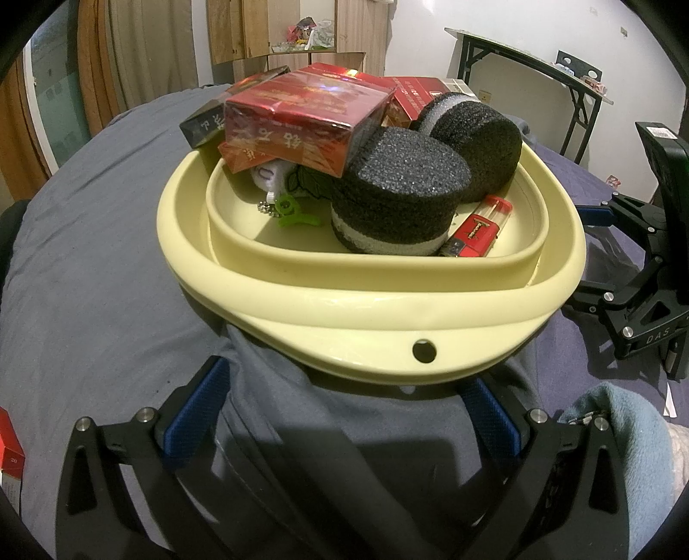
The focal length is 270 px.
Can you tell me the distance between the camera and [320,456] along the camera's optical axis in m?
0.073

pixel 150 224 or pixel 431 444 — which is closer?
pixel 431 444

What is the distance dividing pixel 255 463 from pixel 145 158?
0.321 metres

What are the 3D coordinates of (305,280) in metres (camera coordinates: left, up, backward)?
(0.013, 0.001, -0.095)

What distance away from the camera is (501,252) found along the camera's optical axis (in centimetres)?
12.6

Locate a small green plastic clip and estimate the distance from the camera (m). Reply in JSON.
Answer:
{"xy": [293, 213], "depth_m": 0.134}

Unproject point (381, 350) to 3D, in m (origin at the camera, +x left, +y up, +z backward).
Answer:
(-0.011, -0.019, -0.070)

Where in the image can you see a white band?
(391,248)

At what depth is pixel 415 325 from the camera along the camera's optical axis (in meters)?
0.073

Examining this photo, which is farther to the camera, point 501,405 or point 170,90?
point 170,90

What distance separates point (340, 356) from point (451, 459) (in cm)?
6.6

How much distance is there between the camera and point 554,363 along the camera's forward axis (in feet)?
0.375

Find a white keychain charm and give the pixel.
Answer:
(269, 176)

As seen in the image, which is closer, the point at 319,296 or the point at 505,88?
the point at 319,296

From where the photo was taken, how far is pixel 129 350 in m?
0.105

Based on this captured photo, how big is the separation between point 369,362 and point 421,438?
5.1cm

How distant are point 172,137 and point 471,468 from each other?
40.4 cm

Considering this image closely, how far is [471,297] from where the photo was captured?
2.87 inches

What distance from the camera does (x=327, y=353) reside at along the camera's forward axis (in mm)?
71

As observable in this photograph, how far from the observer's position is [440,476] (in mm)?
75

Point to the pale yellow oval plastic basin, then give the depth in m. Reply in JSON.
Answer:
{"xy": [388, 310], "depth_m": 0.074}
